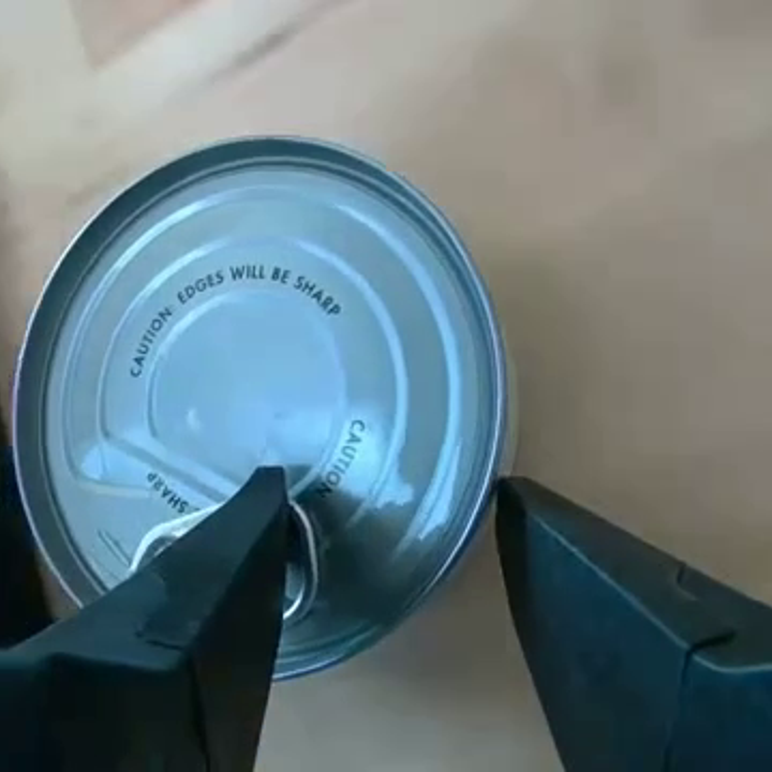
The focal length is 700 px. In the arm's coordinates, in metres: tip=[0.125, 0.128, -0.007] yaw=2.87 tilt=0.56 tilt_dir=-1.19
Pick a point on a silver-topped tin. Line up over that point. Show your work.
Silver-topped tin: pixel (260, 397)
Going straight down, the gripper lands at: (403, 513)
Error right in the image ≈ -0.022 m
Error up in the image ≈ 0.018 m
Image right, in the arm's axes = (cos(yaw), sin(yaw)) = (cos(2.87), sin(2.87)) = (-0.963, 0.268)
Image up, in the arm's axes = (-sin(yaw), cos(yaw)) = (-0.268, -0.963)
Move = error right × image right + error up × image up = -0.022 × (-0.963, 0.268) + 0.018 × (-0.268, -0.963) = (0.016, -0.023) m
Target = tip + move = (0.125, 0.128) + (0.016, -0.023) = (0.141, 0.105) m
Distance to move = √(0.016² + (-0.023)²) = 0.028 m
Lined up before the move (within 0.02 m)? 0.028 ≥ 0.02, so no
